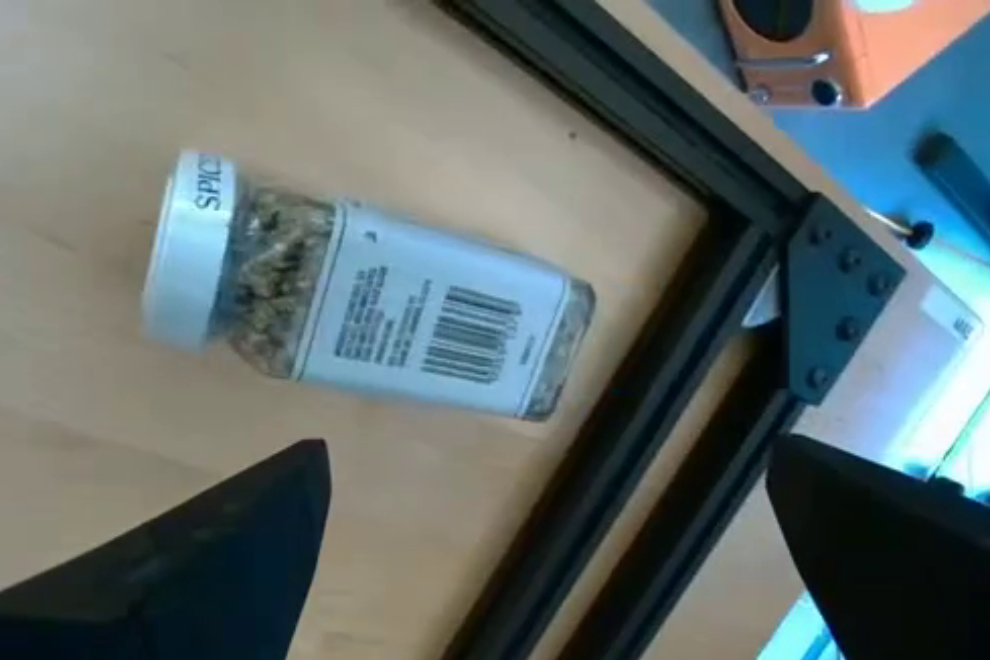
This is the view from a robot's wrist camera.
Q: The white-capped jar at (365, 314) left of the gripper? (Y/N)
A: Y
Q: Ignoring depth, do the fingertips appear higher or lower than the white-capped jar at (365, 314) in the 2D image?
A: Lower.
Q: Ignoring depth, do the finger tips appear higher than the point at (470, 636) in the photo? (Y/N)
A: Y.
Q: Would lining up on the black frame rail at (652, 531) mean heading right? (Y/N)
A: Y
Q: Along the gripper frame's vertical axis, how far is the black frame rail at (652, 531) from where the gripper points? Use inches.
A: 3.9 inches down.
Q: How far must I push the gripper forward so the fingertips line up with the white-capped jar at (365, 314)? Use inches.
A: 2.0 inches forward.
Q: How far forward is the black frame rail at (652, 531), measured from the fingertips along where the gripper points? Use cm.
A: Roughly 13.1 centimeters.
